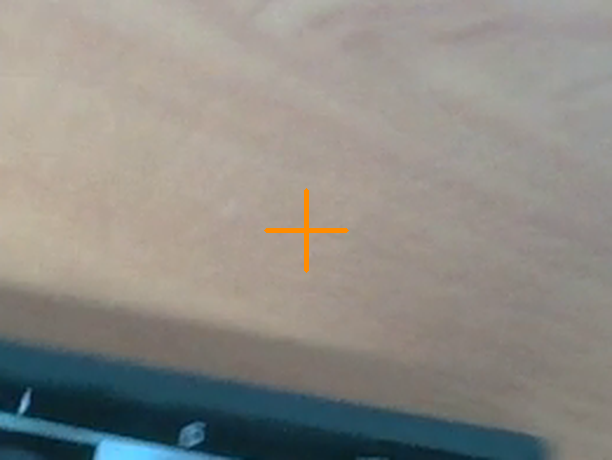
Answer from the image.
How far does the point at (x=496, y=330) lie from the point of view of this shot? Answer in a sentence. The image puts the point at (x=496, y=330) at a depth of 176 mm.
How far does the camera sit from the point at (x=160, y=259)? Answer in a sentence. The point at (x=160, y=259) appears at a camera distance of 183 mm.
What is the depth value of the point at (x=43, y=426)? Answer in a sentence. Measured from the camera, the point at (x=43, y=426) is 158 mm away.
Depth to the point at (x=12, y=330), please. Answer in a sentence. The distance between the lens and the point at (x=12, y=330) is 180 mm.
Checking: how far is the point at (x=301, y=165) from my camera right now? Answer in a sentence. Judging by eye, the point at (x=301, y=165) is 187 mm from the camera.
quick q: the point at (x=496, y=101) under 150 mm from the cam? No.
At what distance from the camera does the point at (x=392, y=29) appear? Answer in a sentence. Relative to the camera, the point at (x=392, y=29) sits at a depth of 194 mm.
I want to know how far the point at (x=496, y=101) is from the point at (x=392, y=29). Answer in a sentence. The direct distance between the point at (x=496, y=101) and the point at (x=392, y=29) works out to 26 mm.
